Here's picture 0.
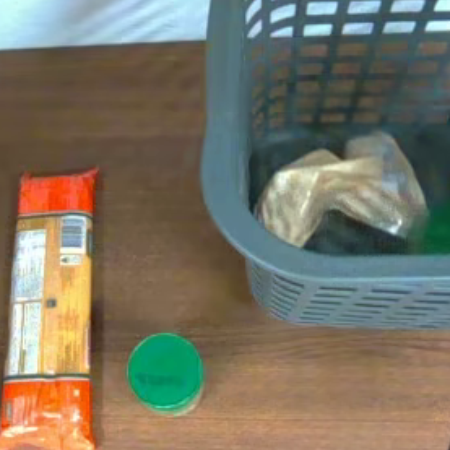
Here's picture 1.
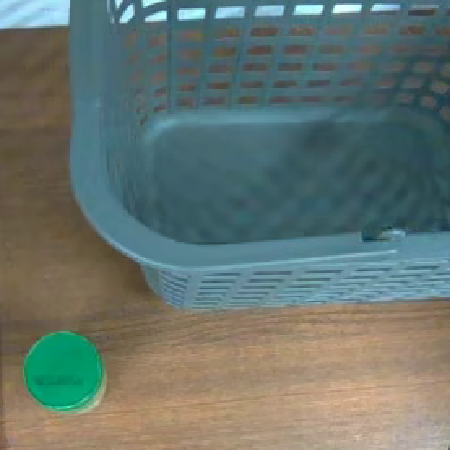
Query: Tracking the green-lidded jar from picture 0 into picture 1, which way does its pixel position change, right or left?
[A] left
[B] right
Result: [A] left
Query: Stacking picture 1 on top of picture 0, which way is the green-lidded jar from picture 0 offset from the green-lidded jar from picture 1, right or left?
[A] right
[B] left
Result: [A] right
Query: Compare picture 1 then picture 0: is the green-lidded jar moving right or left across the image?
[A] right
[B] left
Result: [A] right
